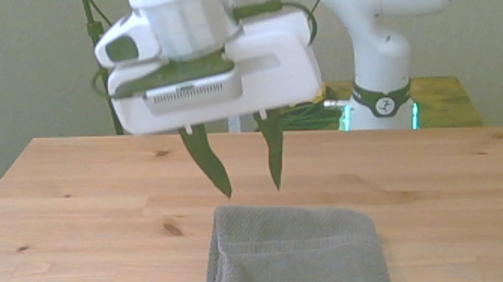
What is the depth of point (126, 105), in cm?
57.2
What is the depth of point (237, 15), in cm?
52.2
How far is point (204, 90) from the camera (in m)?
0.556
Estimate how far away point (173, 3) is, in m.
0.481
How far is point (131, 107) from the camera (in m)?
0.573
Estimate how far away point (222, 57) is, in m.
0.537
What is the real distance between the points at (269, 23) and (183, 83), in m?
0.101
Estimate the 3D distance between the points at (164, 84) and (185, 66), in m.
0.029
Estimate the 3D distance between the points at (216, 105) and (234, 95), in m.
0.022
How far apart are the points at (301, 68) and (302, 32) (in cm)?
3.2
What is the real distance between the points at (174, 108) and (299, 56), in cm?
13.5
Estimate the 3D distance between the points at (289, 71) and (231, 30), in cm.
6.3
